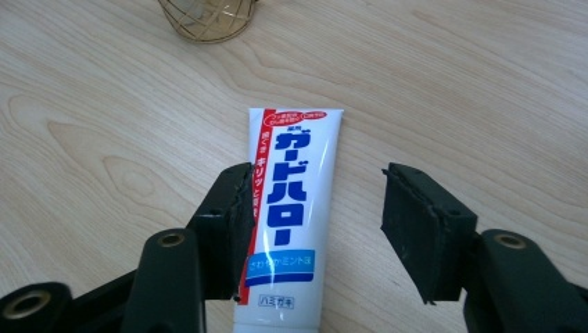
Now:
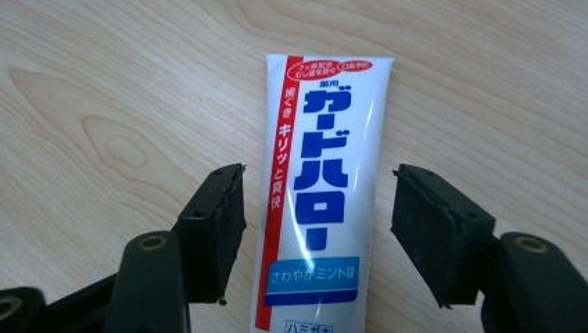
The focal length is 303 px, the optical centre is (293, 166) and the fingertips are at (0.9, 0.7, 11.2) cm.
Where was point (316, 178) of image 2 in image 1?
[283, 194]
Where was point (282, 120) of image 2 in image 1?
[259, 154]
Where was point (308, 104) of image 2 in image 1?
[278, 143]
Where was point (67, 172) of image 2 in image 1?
[89, 200]
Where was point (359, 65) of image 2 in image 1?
[317, 115]
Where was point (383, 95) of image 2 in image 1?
[335, 135]
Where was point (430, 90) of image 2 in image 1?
[373, 132]
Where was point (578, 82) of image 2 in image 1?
[478, 124]
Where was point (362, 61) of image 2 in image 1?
[319, 112]
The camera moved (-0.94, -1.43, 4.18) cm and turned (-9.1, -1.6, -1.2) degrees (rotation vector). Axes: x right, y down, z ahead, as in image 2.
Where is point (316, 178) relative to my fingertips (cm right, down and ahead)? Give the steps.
In image 1: (283, 194)
Lens distortion: small
With the camera's turn undone = (283, 194) rotated by (9.1, 1.6, 1.2) degrees = (291, 146)
Disparity in y = 146 - 178 = -32 px
Pixels from centre = 146 - 166 = -20 px
Depth = (focal length · move down - pixels from centre · move ahead) / disparity = (303 · (-1.43) - (-20) · 4.18) / (-32) = (-433.29 - (-83.6)) / (-32) = -349.69 / (-32) = 10.9 cm
Right of the camera = (x - centre x) · depth / focal length = (316 - 293) · 10.9 / 303 = 0.8 cm
Down from the camera = (y - centre y) · depth / focal length = (178 - 166) · 10.9 / 303 = 0.4 cm
Offset = (right, down, depth) - fingertips = (0.8, 0.4, 10.9) - (0.9, 0.7, 11.2) = (-0.1, -0.3, -0.3) cm
Between the fingers? yes
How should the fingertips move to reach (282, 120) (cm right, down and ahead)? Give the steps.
In image 1: (259, 154)
Lens distortion: small
With the camera's turn undone = (259, 154) rotated by (9.1, 1.6, 1.2) degrees = (268, 105)
Disparity in y = 105 - 120 = -15 px
Pixels from centre = 105 - 166 = -61 px
Depth = (focal length · move down - pixels from centre · move ahead) / disparity = (303 · (-1.43) - (-61) · 4.18) / (-15) = (-433.29 - (-254.98)) / (-15) = -178.31 / (-15) = 11.9 cm
Right of the camera = (x - centre x) · depth / focal length = (282 - 293) · 11.9 / 303 = -0.4 cm
Down from the camera = (y - centre y) · depth / focal length = (120 - 166) · 11.9 / 303 = -1.8 cm
Offset = (right, down, depth) - fingertips = (-0.4, -1.8, 11.9) - (0.9, 0.7, 11.2) = (-1.3, -2.5, 0.7) cm
Between the fingers? no
